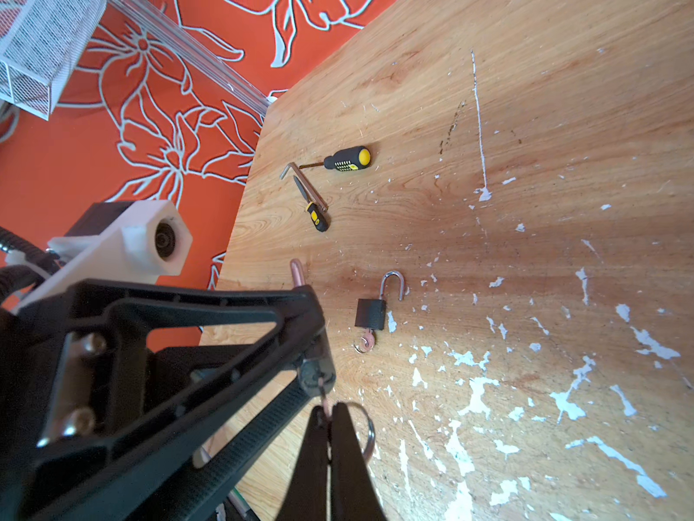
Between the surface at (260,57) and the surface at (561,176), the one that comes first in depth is the surface at (561,176).
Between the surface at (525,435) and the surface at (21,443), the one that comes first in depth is the surface at (21,443).
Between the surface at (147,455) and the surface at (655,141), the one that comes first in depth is the surface at (147,455).
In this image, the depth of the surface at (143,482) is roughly 0.068 meters.
